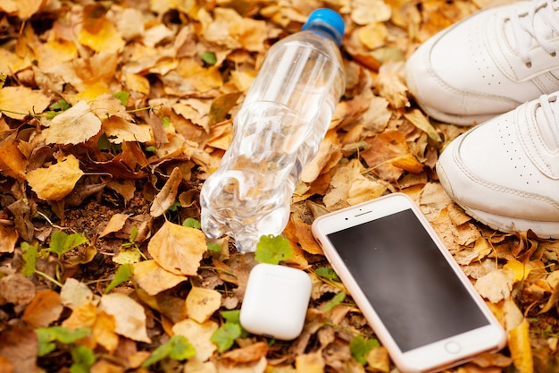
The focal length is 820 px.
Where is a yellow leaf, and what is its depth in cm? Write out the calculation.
Location: (178, 248)
Opposite edges: (151, 239), (201, 257)
Apparent size = sqrt((201 - 151)**2 + (257 - 239)**2) = 53 px
Actual size ~ 3.6 cm
Depth = focal length * actual size / apparent size = 820 * 3.6 / 53 = 55.7 cm
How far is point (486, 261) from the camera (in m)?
0.583
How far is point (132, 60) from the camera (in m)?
0.676
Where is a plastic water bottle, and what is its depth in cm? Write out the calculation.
Location: (277, 134)
Opposite edges: (230, 236), (332, 11)
Apparent size = sqrt((332 - 230)**2 + (236 - 11)**2) = 247 px
Actual size ~ 18.8 cm
Depth = focal length * actual size / apparent size = 820 * 18.8 / 247 = 62.4 cm
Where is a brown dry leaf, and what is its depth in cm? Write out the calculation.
Location: (235, 31)
Opposite edges: (204, 25), (266, 38)
Apparent size = sqrt((266 - 204)**2 + (38 - 25)**2) = 63 px
Actual size ~ 5.3 cm
Depth = focal length * actual size / apparent size = 820 * 5.3 / 63 = 69.0 cm
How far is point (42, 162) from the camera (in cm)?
58.6
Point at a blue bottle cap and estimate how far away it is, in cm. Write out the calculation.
Location: (327, 23)
Opposite edges: (309, 15), (343, 31)
Apparent size = sqrt((343 - 309)**2 + (31 - 15)**2) = 38 px
Actual size ~ 3.0 cm
Depth = focal length * actual size / apparent size = 820 * 3.0 / 38 = 64.7 cm
